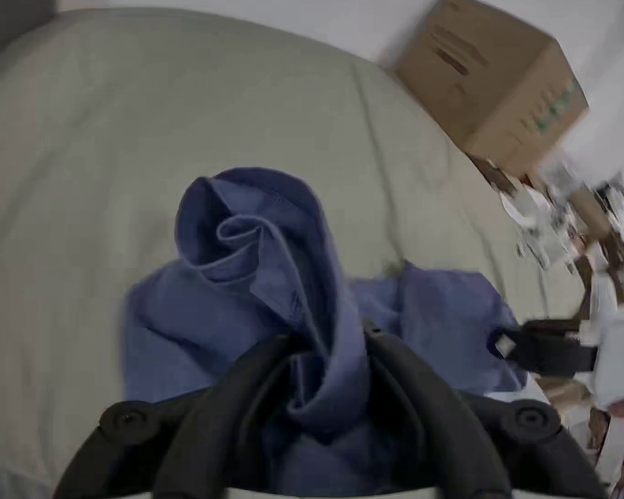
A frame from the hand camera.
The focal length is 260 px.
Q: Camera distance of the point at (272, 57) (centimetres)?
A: 54 cm
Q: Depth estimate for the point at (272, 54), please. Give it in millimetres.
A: 551 mm
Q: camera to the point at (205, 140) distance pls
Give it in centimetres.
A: 30 cm
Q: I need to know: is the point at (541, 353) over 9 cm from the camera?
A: yes
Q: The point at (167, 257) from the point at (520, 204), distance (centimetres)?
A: 91 cm
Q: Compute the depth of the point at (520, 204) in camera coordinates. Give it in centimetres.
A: 64 cm
